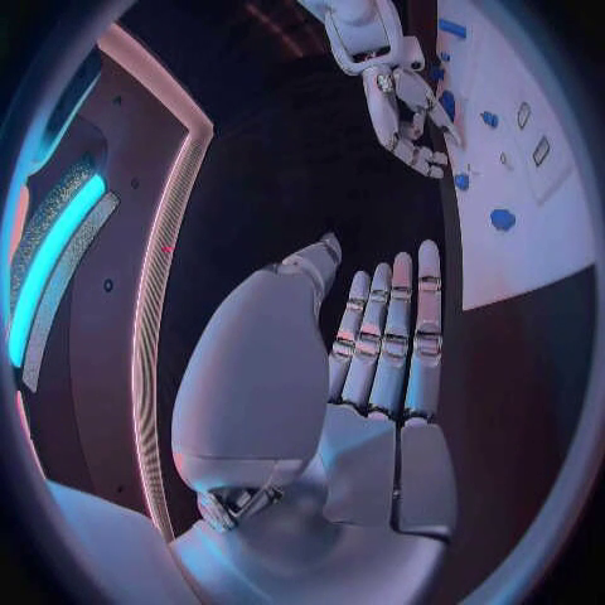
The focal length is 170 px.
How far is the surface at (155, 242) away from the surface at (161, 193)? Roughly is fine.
342 mm
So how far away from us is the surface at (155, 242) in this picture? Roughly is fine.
936 mm
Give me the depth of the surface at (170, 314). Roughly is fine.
926 mm
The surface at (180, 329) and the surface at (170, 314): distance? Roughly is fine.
173 mm
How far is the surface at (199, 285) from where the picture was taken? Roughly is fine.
839 mm
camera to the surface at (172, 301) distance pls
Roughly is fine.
936 mm
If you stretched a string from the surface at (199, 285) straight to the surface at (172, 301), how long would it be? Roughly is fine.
328 mm
